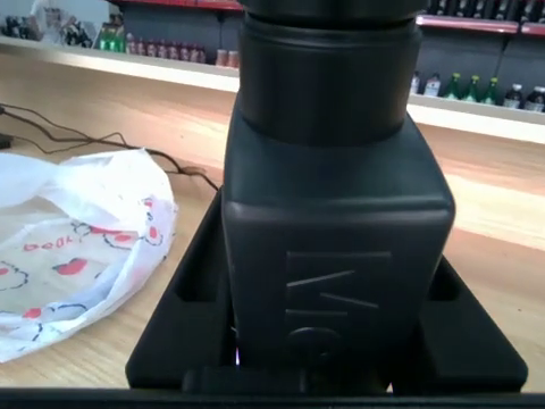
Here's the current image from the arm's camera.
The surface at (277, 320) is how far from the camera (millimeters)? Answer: The camera is 69 mm from the surface at (277, 320).
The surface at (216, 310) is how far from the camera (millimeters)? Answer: 77 mm from the camera.
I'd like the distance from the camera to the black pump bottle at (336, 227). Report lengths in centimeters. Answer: 5.6 cm from the camera.
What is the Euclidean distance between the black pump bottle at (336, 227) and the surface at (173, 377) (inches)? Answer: Around 1.5 in, point to point.
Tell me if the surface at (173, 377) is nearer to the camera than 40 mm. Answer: no
